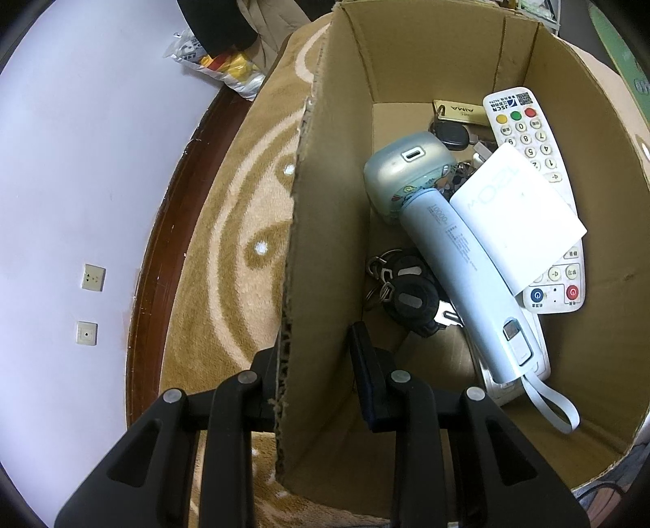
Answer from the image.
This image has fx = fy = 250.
what's the real distance the carpet at (228, 228) to pixel (345, 335) I'd say 6 inches.
the depth at pixel (223, 96)? Roughly 36 inches.
